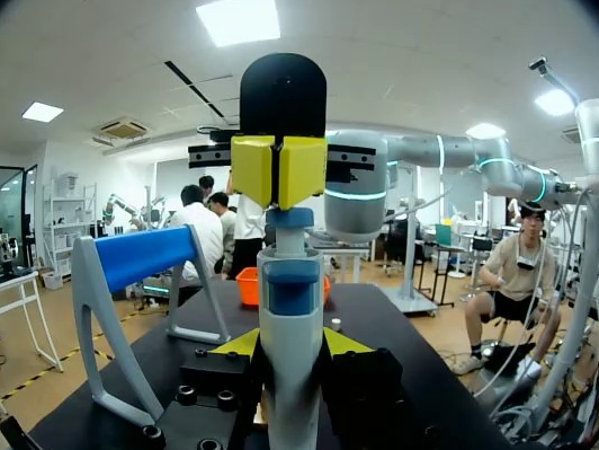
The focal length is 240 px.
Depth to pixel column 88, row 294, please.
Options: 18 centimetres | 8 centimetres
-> 18 centimetres
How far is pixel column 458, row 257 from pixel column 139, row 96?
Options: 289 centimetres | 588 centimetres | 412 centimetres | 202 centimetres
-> 588 centimetres
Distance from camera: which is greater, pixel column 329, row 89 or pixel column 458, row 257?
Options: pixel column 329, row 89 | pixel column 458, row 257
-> pixel column 458, row 257
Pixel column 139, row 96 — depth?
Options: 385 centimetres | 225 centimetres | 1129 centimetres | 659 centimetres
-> 225 centimetres
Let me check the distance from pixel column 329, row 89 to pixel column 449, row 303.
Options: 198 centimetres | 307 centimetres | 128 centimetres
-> 307 centimetres
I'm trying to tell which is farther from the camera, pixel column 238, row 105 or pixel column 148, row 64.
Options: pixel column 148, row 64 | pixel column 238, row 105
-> pixel column 238, row 105
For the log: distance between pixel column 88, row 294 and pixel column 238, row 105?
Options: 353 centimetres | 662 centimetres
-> 353 centimetres
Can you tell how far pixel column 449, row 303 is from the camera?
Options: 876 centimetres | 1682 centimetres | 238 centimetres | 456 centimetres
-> 238 centimetres
